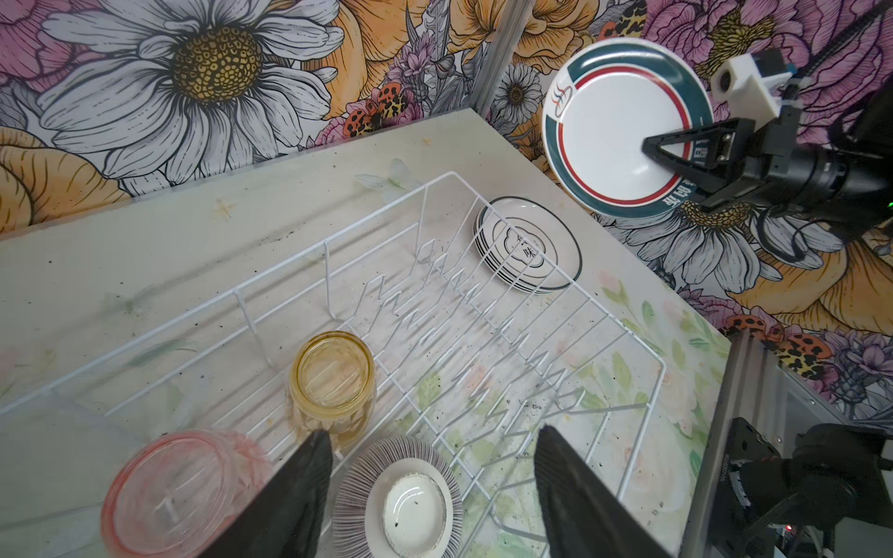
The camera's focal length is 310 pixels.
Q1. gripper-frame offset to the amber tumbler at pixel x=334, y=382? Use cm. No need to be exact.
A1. 7 cm left; 9 cm down; 11 cm forward.

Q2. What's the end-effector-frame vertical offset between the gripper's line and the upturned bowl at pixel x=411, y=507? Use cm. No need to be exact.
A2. 17 cm down.

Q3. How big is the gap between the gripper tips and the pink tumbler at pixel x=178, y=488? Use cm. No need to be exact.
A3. 18 cm.

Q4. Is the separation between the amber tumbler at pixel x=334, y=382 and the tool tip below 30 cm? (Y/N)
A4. Y.

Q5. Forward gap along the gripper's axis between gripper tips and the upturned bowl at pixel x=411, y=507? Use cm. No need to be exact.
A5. 7 cm.

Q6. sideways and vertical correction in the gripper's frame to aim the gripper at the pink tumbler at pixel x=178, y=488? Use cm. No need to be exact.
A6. 15 cm left; 10 cm down.

